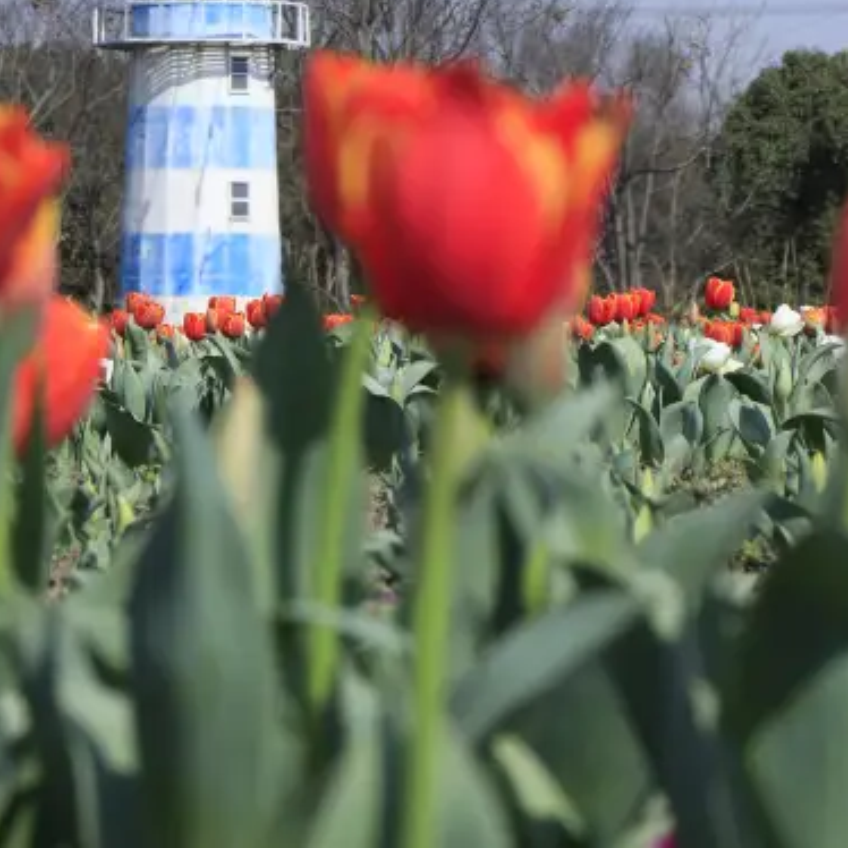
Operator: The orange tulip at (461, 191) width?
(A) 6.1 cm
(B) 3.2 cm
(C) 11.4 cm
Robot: A
